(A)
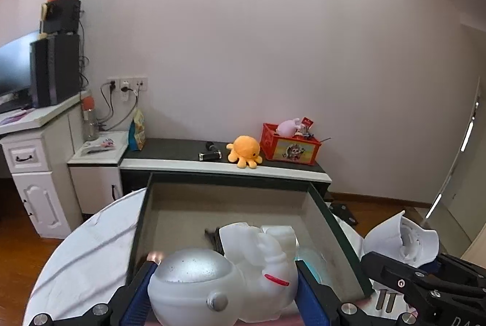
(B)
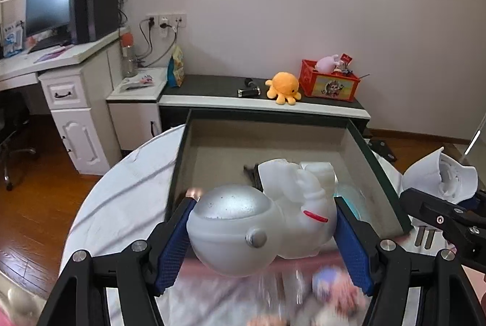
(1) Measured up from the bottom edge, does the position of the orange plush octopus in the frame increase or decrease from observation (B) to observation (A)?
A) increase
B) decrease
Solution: B
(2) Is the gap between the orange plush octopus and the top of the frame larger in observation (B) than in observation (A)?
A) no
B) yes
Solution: A
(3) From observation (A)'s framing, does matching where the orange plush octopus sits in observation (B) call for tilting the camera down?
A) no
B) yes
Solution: B
